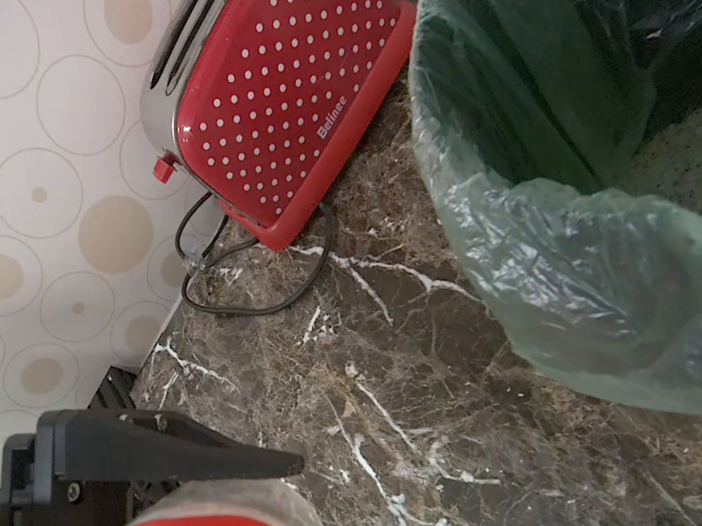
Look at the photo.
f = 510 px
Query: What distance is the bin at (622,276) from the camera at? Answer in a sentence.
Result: Seen from the camera, the bin at (622,276) lies at a depth of 161 mm.
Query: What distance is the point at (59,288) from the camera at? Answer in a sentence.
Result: Seen from the camera, the point at (59,288) lies at a depth of 621 mm.
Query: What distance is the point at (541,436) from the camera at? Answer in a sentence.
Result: Seen from the camera, the point at (541,436) lies at a depth of 384 mm.
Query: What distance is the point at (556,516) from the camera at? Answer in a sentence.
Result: Seen from the camera, the point at (556,516) lies at a depth of 358 mm.
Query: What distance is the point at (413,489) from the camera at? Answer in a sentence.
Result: Seen from the camera, the point at (413,489) lies at a depth of 411 mm.
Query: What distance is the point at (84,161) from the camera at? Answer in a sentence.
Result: Seen from the camera, the point at (84,161) lies at a depth of 595 mm.
